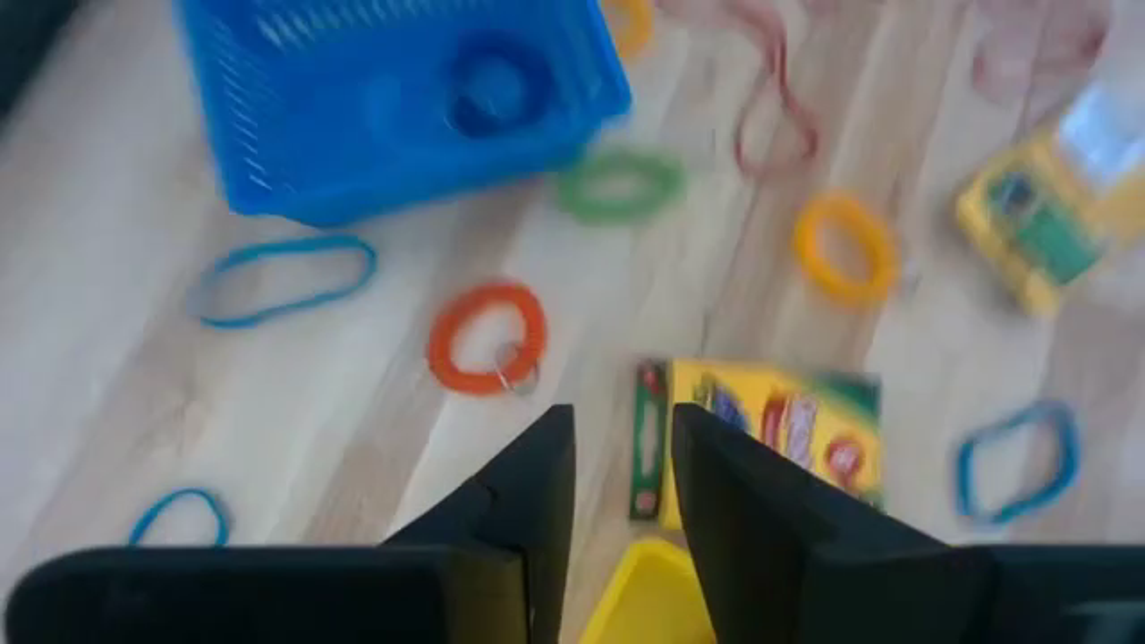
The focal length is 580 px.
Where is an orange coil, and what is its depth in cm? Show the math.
Pixel: (503, 294)
Opposite edges: (432, 368), (542, 313)
Apparent size = √((542 − 432)² + (368 − 313)²) = 123 px
True size ≈ 5.4 cm
Distance from the camera = focal length × true size / apparent size = 580 × 5.4 / 123 = 25.5 cm
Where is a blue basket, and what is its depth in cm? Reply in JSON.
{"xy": [347, 83], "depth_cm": 27.1}
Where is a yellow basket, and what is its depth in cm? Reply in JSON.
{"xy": [650, 610], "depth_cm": 22.5}
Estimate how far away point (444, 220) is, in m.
0.27
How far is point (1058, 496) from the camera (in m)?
0.27
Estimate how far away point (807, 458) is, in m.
0.25
